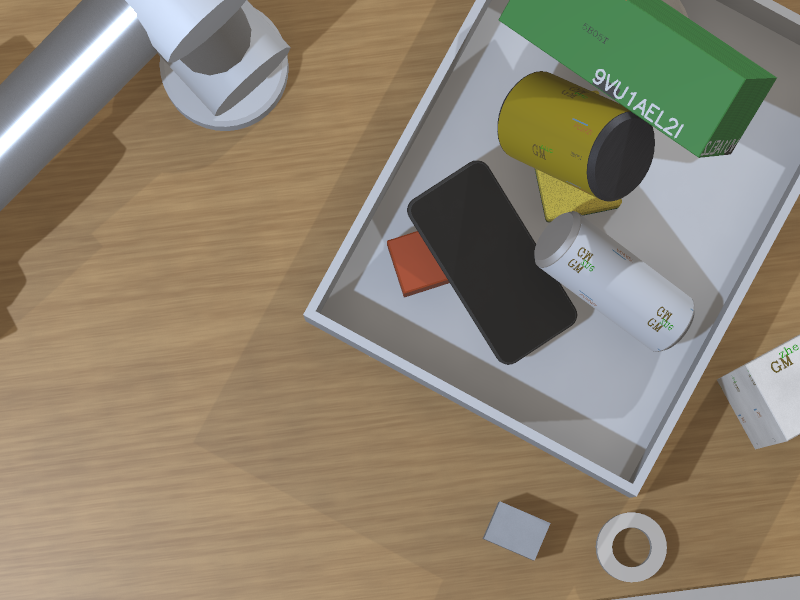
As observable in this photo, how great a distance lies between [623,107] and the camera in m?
2.47

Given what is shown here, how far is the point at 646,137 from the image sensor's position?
8.138 feet

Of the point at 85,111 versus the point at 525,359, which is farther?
the point at 525,359

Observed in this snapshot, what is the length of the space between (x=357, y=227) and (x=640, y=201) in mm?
243

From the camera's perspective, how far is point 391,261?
2.59 meters

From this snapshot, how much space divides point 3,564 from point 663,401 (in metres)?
0.55

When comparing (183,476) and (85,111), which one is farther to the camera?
(183,476)

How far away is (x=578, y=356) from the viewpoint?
258.7cm

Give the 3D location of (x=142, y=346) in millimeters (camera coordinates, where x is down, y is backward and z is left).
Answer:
(38, -2590, 210)

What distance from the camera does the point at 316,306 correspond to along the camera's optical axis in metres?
2.52

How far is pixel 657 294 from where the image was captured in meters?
2.53

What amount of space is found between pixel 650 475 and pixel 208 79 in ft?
1.61

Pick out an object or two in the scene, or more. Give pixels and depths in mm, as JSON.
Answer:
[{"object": "box", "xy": [651, 65], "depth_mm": 2448}]

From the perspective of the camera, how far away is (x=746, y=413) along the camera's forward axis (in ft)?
8.26

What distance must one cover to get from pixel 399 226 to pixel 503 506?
0.25m

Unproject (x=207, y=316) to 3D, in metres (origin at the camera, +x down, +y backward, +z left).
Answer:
(0.013, -2.592, 0.157)

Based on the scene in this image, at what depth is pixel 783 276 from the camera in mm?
2595

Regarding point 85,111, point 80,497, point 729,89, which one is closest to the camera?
point 85,111
